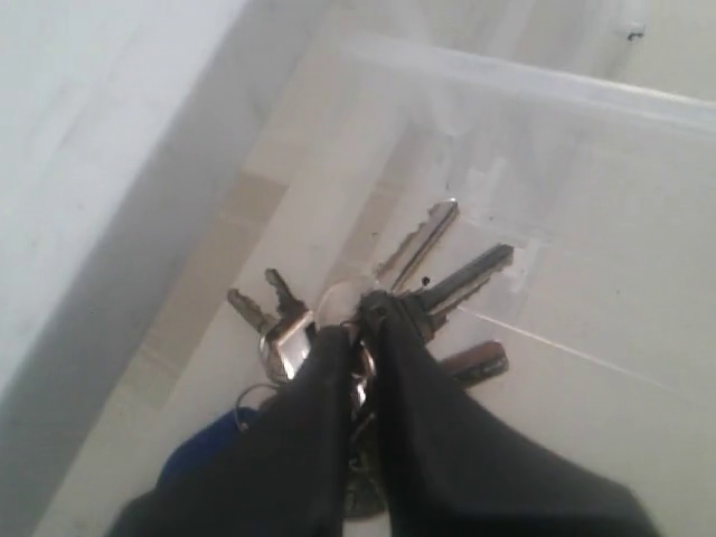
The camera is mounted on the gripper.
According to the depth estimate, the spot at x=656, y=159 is 11.0 inches from the camera.
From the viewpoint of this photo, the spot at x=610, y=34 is 12.4 inches away.
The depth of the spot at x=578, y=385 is 10.1 inches.
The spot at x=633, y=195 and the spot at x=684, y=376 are 3.5 inches apart.
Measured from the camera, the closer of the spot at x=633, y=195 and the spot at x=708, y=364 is the spot at x=708, y=364.
